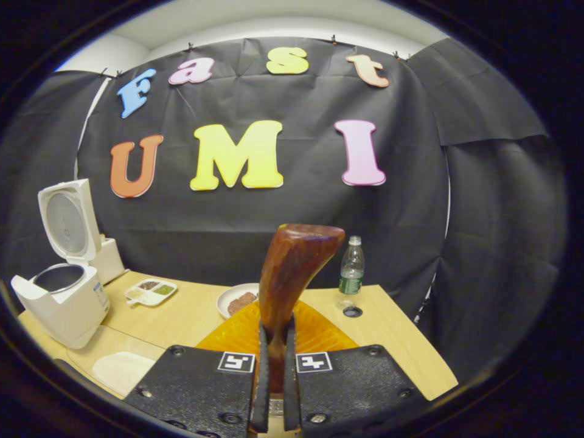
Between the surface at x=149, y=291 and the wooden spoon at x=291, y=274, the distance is 65.7 cm.
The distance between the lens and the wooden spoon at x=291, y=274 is 8.0 cm.
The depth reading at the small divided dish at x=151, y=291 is 47.7 cm.
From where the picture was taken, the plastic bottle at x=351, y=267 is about 47.8 cm away.
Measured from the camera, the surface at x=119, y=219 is 63.5 cm away.
